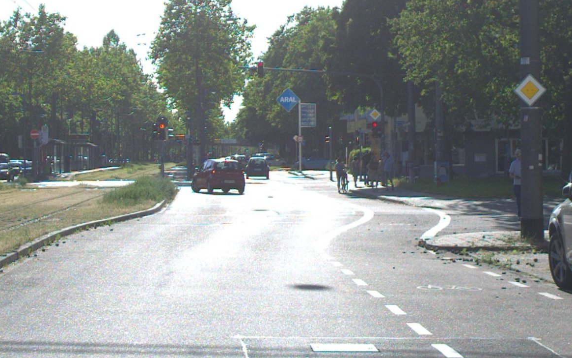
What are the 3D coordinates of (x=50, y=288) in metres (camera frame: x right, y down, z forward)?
(-2.73, 1.26, 19.45)

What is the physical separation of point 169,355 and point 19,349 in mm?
1223

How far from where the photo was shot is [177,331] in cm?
1485

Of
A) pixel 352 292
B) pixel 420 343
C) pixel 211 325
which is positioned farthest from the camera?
pixel 352 292

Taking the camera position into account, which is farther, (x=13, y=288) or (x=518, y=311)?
(x=13, y=288)

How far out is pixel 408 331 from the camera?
1517 centimetres

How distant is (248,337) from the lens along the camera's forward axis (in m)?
14.4

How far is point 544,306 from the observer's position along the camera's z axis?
1819cm

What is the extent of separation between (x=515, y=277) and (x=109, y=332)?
913cm

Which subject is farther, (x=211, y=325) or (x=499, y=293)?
(x=499, y=293)

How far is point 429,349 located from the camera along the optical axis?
1354 centimetres

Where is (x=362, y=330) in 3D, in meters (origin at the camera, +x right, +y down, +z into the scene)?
(0.68, 1.35, 15.10)

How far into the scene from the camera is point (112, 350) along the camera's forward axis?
13237mm

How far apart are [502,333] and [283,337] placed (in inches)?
81.7

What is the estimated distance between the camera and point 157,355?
1301 cm

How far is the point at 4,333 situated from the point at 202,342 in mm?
1781

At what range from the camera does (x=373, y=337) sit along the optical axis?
14659 mm

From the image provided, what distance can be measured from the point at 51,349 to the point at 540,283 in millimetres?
9797

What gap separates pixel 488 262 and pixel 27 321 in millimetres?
12324

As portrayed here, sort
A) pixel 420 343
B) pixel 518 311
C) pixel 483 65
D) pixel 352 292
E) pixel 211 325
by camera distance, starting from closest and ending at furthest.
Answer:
pixel 420 343
pixel 211 325
pixel 518 311
pixel 352 292
pixel 483 65

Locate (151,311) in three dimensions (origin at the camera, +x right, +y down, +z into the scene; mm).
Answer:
(-1328, 1293, 16576)

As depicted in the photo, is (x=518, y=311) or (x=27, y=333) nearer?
(x=27, y=333)

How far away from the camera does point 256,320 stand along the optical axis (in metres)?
15.9
